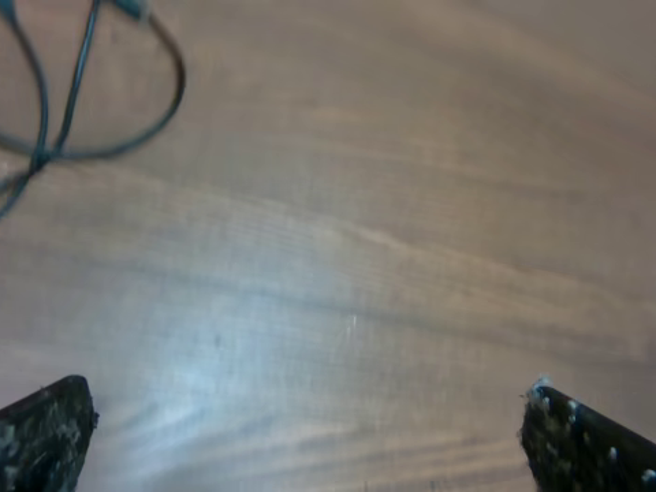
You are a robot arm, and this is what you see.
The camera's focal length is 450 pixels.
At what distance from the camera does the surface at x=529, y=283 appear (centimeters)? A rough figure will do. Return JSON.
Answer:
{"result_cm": 46}
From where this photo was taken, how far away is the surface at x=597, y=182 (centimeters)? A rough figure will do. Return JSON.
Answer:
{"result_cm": 57}
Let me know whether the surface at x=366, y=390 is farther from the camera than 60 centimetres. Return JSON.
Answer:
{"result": false}
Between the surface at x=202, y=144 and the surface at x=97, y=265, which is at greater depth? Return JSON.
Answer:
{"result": "surface at x=202, y=144"}
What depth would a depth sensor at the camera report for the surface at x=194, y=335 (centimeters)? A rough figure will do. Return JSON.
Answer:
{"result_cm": 30}
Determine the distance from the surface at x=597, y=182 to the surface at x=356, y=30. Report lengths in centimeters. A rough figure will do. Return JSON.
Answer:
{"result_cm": 36}
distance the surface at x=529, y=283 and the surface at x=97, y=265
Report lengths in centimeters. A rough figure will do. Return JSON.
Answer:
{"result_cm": 40}
